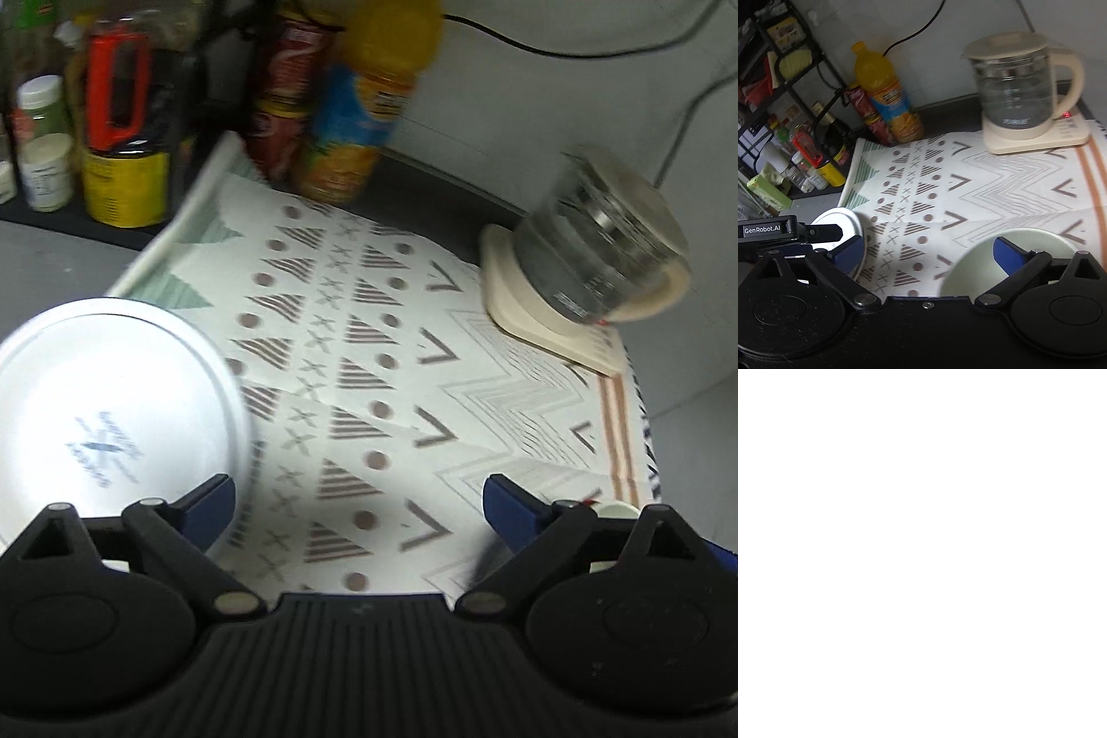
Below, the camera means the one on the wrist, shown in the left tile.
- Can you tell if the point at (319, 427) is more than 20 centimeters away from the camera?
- yes
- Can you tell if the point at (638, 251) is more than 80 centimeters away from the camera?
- no
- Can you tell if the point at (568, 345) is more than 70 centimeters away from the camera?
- no
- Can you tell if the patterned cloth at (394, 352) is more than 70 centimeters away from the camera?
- no
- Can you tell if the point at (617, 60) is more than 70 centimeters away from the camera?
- no
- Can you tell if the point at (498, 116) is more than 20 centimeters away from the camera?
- yes
